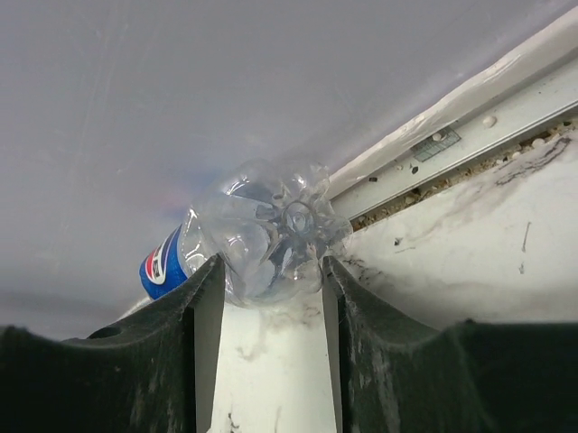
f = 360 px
- dist the blue-label bottle located at column 262, row 229 to the point at column 523, row 120 (meters): 0.10
- greater camera distance (the blue-label bottle located at column 262, row 229, the point at column 403, row 391): blue-label bottle located at column 262, row 229
- the point at column 523, row 120 z-depth (meters): 0.12
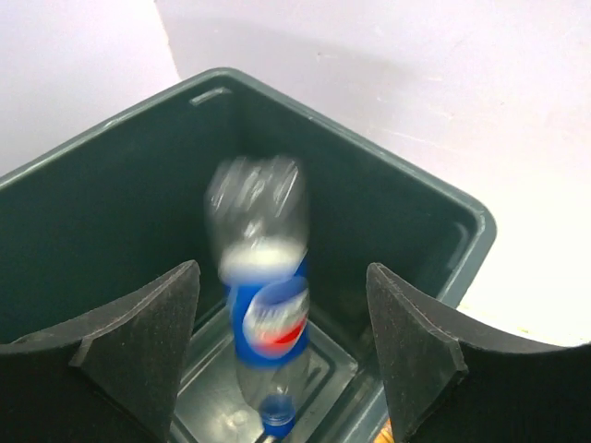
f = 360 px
- dist the bin located at column 112, row 212 to the point at column 271, row 132 (meters): 0.15
- greater camera distance (the point at column 350, row 92, the point at column 273, row 158): point at column 350, row 92
- the bin located at column 112, row 212 z-depth (meters): 0.31
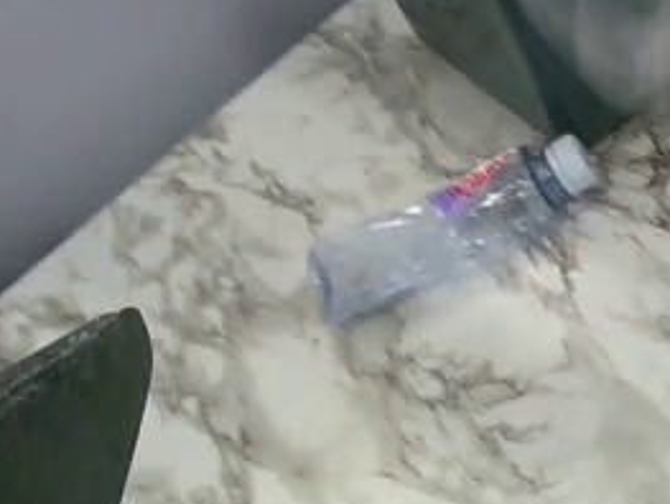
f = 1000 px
- dist the point at column 149, row 26 to the point at column 105, row 263 (meters): 0.19
- greater camera distance (the point at column 296, row 136, the point at column 620, row 342): point at column 296, row 136
- the point at column 508, row 355 z-depth (meters): 0.53
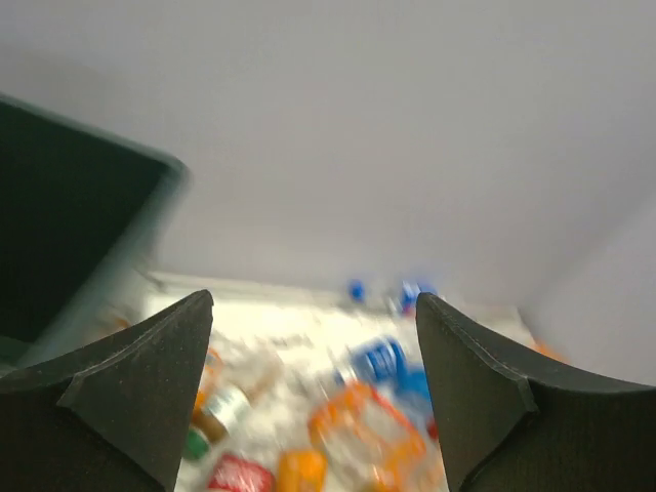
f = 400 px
- dist the bin located at column 63, row 235 to the point at column 239, row 341 (meters): 0.31
- greater camera distance (the point at column 606, row 400, the bin located at column 63, row 235): bin located at column 63, row 235
- the point at column 301, row 336 z-depth (meters): 0.68
